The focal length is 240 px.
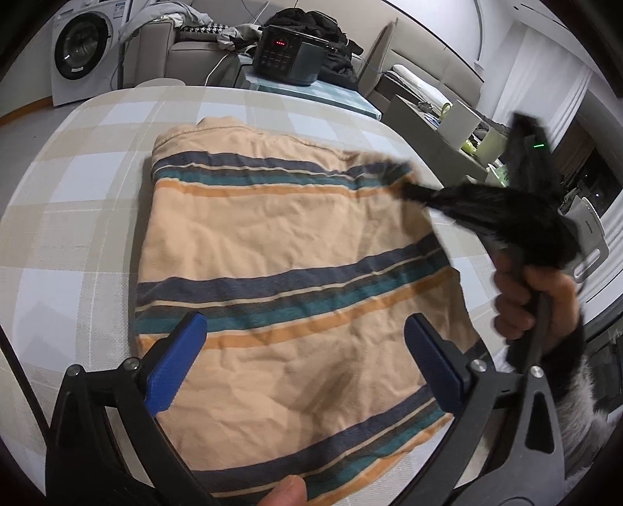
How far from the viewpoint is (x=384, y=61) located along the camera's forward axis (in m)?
1.95

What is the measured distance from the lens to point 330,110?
472 mm

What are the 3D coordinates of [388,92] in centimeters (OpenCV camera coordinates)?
(85.2, -153.7, 197.1)

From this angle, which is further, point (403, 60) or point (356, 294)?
point (403, 60)

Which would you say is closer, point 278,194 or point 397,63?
point 278,194

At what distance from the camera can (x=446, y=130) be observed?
0.61m

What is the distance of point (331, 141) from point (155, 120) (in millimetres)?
279

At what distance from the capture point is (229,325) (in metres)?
0.14

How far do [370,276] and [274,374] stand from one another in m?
0.12

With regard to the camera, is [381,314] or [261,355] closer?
[261,355]

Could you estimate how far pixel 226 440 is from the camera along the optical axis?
0.10 meters

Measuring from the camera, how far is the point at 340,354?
0.15 meters

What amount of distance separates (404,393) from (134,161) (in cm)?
34.0

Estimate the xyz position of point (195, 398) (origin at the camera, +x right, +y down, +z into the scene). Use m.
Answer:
(-0.062, 0.088, 0.105)

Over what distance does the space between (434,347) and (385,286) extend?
5.16 inches

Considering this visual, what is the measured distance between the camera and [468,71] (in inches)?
87.17

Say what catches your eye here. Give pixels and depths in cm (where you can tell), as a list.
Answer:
- washing machine (80, 55)
- dark cooker (290, 58): 73.7 cm
- shirt (288, 273): 18.0 cm
- grey sofa (183, 51)

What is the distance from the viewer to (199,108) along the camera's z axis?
307 mm
